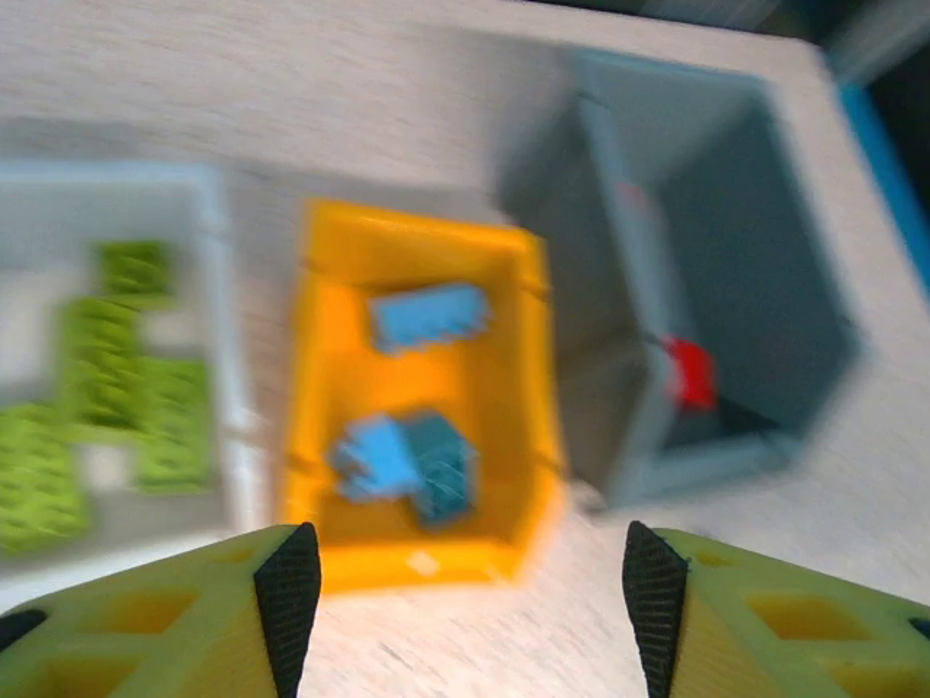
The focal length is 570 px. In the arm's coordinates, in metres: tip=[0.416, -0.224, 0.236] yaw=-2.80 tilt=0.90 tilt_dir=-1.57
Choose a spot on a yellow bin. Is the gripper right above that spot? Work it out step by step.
Yellow bin: pixel (488, 381)
Where the gripper would land: (307, 558)
Gap right in the image ≈ 0.088 m
Gap up in the image ≈ 0.096 m
Image right, in the arm's axes = (cos(yaw), sin(yaw)) = (cos(-2.80), sin(-2.80)) = (-0.942, -0.335)
Image up, in the arm's axes = (-sin(yaw), cos(yaw)) = (0.335, -0.942)
Move = gap right * image right + gap up * image up = 0.088 * (-0.942, -0.335) + 0.096 * (0.335, -0.942) = (-0.051, -0.120) m
New position = tip + move = (0.416, -0.224) + (-0.051, -0.120) = (0.365, -0.344) m
Distance to move = sqrt((-0.051)^2 + (-0.120)^2) = 0.130 m
Lined up (within 0.02 m)? 0.130 >= 0.02, so no
